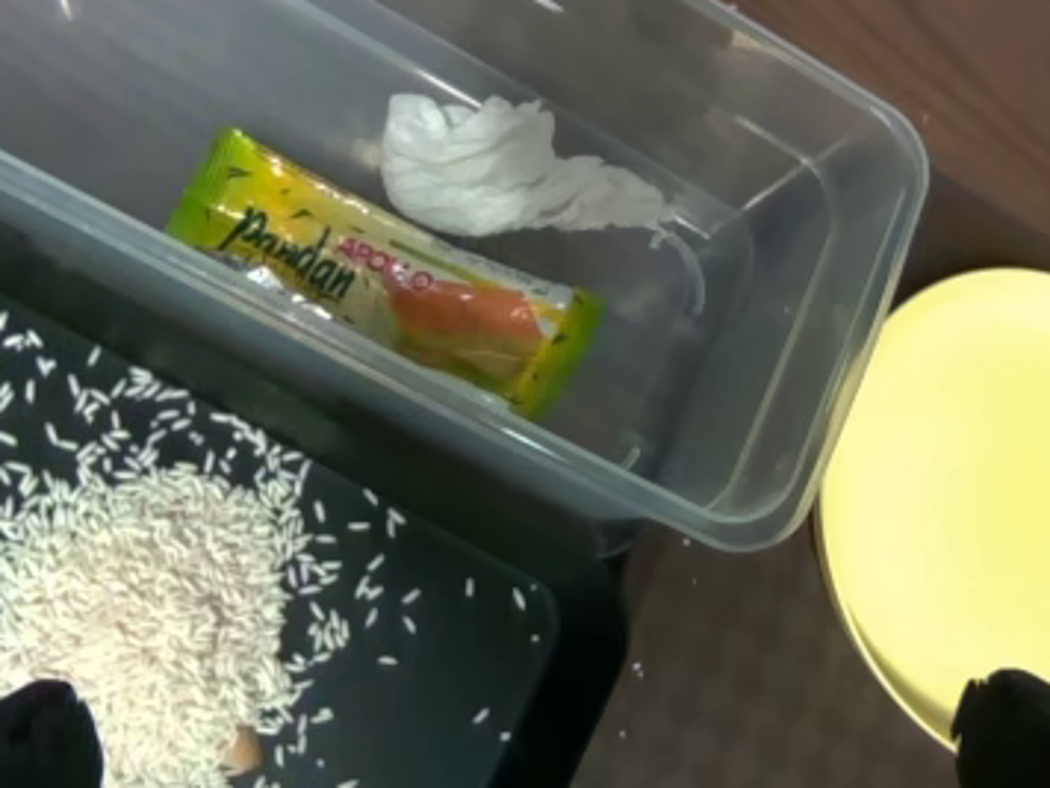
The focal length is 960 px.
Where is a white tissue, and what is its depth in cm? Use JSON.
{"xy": [476, 178], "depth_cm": 30.5}
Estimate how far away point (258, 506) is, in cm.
29.9
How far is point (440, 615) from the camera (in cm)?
30.7
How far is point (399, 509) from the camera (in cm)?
31.0
